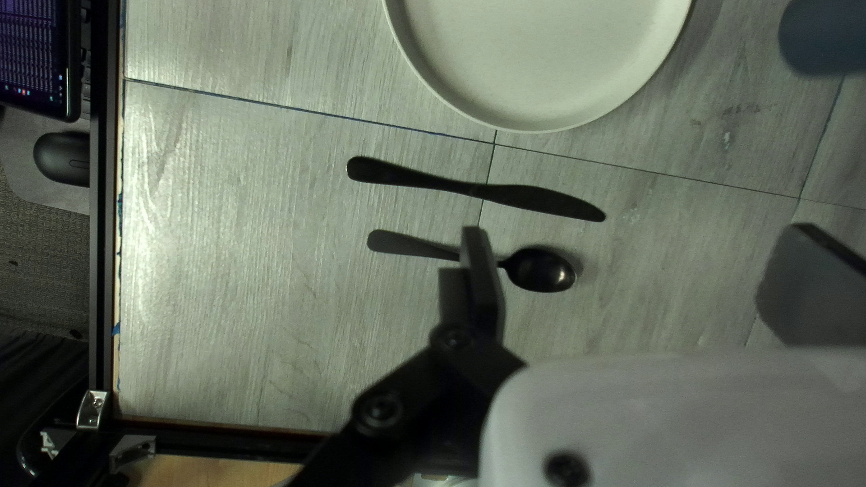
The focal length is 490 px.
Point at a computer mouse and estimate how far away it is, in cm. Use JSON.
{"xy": [61, 158], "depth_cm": 82.3}
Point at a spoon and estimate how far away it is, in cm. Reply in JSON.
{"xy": [542, 269], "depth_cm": 45.7}
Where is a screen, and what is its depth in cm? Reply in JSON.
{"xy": [37, 53], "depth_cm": 36.4}
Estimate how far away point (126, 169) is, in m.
0.40
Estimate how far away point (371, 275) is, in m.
0.45
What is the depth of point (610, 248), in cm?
46.1
